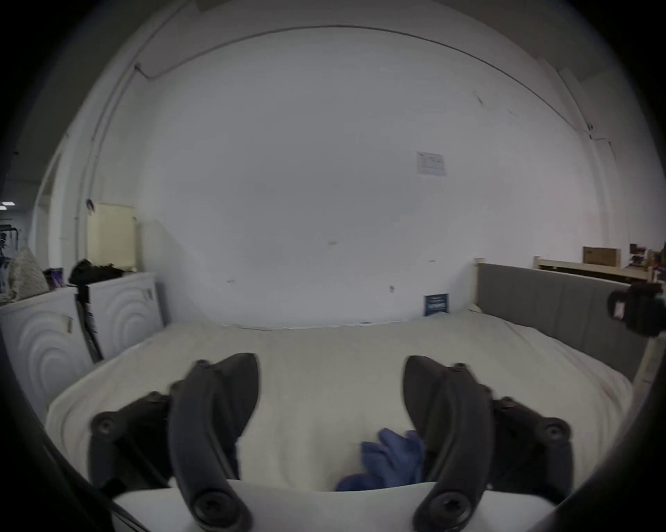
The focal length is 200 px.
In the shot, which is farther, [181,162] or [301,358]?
[181,162]

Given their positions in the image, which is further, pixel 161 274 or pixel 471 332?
pixel 161 274

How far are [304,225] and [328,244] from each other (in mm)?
174

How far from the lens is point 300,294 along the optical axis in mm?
1134

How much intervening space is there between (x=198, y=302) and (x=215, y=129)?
1.236 meters

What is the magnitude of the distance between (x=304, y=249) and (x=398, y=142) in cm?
91.8

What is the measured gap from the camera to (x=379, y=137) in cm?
106.0

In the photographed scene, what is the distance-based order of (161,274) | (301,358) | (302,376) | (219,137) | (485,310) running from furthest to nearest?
(161,274), (219,137), (485,310), (301,358), (302,376)

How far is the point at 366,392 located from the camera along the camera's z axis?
0.494 m

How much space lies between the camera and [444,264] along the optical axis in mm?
1136

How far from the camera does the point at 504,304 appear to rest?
2.546ft

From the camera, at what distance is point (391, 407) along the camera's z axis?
42.2 centimetres

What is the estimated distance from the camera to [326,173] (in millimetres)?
1078

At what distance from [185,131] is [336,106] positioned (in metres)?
1.181

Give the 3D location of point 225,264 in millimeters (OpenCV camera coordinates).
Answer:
(-671, -17, 1117)

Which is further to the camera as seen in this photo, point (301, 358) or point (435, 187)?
point (435, 187)

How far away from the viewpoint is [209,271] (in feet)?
3.677

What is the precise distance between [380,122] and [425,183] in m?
0.502

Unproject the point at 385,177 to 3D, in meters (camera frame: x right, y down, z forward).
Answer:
(0.317, -0.544, 1.087)

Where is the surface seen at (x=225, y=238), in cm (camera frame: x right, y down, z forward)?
(-66.7, -17.6, 110.3)

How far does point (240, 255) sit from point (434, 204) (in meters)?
1.248

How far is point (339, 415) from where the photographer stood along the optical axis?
413 millimetres

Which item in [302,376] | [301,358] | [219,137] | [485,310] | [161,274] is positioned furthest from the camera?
[161,274]
